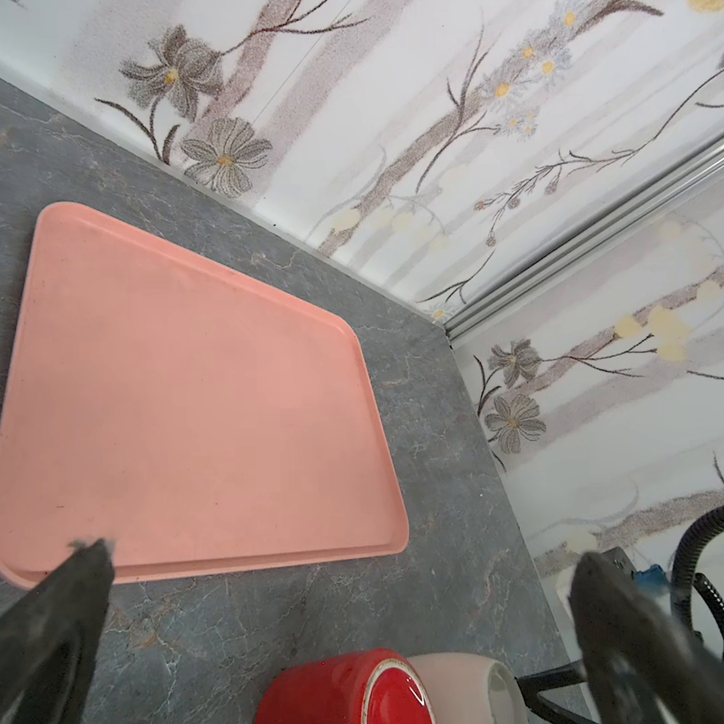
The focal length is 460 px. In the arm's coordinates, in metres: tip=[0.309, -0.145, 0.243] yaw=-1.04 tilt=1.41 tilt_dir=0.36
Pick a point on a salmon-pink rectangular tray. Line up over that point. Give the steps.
Salmon-pink rectangular tray: pixel (192, 435)
Going straight down, the gripper lands: left of the image
Error right in the image ≈ 0.073 m
Error up in the image ≈ 0.178 m
Image right, in the arm's axes = (cos(yaw), sin(yaw)) = (cos(-1.04), sin(-1.04)) = (0.506, -0.862)
Image up, in the arm's axes = (-sin(yaw), cos(yaw)) = (0.862, 0.506)
Move = error right × image right + error up × image up = 0.073 × (0.506, -0.862) + 0.178 × (0.862, 0.506) = (0.190, 0.027) m
Target = tip + move = (0.309, -0.145) + (0.190, 0.027) = (0.499, -0.118) m
Length of the move = √(0.190² + 0.027²) = 0.192 m
Lined up before moving (within 0.02 m)? 0.192 ≥ 0.02, so no
